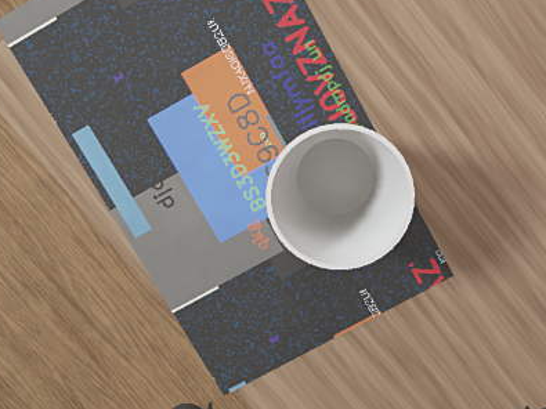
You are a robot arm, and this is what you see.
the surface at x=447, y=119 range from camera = 42.5 cm.
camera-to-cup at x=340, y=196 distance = 43.8 cm.
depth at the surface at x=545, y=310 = 45.0 cm.
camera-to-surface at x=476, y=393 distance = 46.8 cm.
